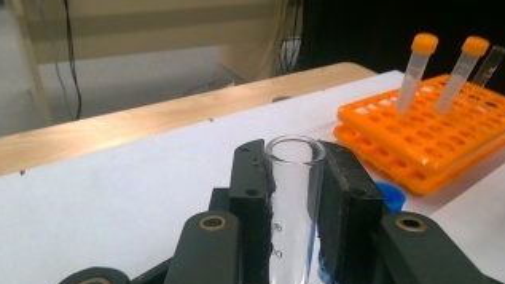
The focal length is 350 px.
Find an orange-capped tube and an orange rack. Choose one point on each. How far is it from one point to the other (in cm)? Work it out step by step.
Orange-capped tube: pixel (424, 43), depth ≈ 32.1 cm
Orange rack: pixel (419, 145), depth ≈ 32.6 cm
Gap in the image plane ≈ 9.5 cm
Depth gap = 32.6 - 32.1 = 0.5 cm
Total distance = √(gap in the image plane² + depth gap²) = √(9.5² + 0.5²) = 9.5 cm
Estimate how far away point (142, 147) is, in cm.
36.0
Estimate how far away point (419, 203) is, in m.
0.334
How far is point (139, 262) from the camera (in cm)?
24.7
